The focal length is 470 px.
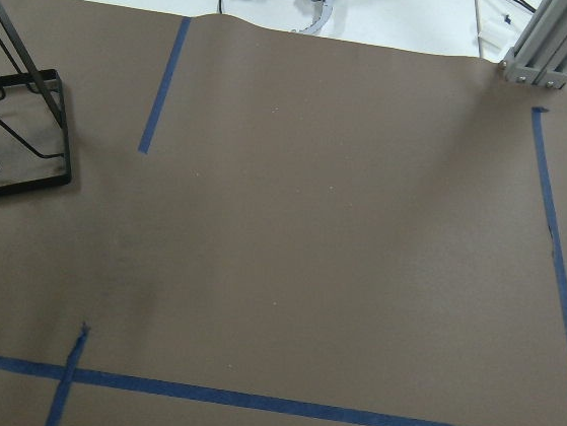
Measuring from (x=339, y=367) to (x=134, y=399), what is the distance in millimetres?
157

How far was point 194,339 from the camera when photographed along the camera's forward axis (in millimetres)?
374

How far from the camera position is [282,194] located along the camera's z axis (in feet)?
1.452

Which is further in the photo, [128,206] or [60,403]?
[128,206]

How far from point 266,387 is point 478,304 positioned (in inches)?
7.62

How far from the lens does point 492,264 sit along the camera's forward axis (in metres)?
0.422

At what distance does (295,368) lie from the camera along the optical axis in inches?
14.47

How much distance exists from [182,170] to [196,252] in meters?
0.085

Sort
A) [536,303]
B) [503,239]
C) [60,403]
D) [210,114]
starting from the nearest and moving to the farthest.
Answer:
[60,403] < [536,303] < [503,239] < [210,114]

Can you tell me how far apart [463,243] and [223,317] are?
8.88 inches

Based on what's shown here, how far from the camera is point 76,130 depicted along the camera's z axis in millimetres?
462

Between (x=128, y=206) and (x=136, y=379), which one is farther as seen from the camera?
(x=128, y=206)

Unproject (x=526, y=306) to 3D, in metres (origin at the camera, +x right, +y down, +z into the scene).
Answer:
(0.211, 0.081, 0.405)

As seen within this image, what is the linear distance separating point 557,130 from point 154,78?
43.2cm

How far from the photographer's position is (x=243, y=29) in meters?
0.543

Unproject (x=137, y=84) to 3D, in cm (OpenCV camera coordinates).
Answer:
(-15.2, -13.3, 49.4)

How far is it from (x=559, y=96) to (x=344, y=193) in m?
0.286

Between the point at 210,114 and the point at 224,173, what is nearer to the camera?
the point at 224,173

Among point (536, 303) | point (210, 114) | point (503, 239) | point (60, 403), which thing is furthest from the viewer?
point (210, 114)

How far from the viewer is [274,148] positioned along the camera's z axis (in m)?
0.467

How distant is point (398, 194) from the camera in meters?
0.451

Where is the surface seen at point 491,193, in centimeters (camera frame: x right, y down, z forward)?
(20.3, -1.9, 45.9)

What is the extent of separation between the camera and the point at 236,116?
0.484 m
